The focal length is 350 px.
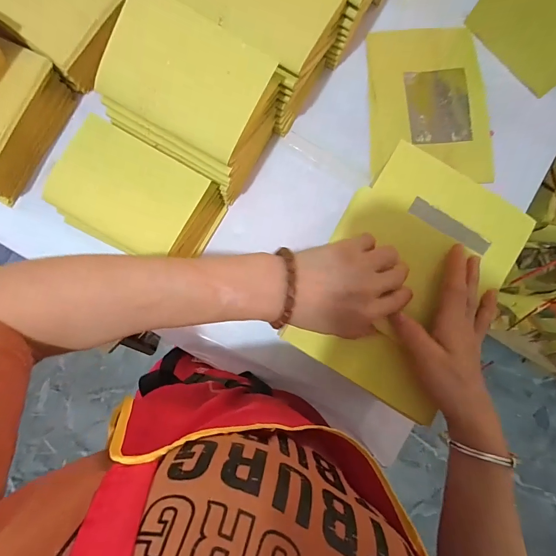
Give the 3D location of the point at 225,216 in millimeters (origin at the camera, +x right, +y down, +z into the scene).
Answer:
(-71, -83, 468)

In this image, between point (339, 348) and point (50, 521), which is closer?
point (50, 521)

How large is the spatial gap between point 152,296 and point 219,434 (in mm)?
97

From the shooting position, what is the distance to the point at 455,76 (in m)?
0.495

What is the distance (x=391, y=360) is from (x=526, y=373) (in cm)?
138.1

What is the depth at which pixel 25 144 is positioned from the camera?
42.3 cm

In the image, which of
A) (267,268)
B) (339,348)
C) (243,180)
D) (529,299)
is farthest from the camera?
(529,299)

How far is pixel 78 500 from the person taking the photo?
0.162 meters

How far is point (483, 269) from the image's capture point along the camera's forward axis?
344mm

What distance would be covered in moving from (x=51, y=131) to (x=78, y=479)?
44.2cm

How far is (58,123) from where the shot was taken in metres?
0.454

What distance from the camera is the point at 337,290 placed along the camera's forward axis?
26.5cm

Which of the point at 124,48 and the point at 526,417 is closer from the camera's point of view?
the point at 124,48

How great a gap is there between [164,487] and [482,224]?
1.136 feet

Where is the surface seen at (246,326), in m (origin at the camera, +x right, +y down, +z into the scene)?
(-0.040, 0.063, 0.451)

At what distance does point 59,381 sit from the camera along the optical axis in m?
1.261

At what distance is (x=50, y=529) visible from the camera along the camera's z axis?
14.7 cm

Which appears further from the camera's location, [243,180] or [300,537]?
[243,180]

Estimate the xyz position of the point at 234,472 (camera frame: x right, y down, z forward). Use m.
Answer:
(-0.022, 0.096, 0.173)

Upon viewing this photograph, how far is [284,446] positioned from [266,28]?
50.0 centimetres

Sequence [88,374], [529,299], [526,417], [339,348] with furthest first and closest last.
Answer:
[526,417] > [88,374] > [529,299] > [339,348]

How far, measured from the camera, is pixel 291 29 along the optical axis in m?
0.468

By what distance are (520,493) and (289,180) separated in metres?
1.734
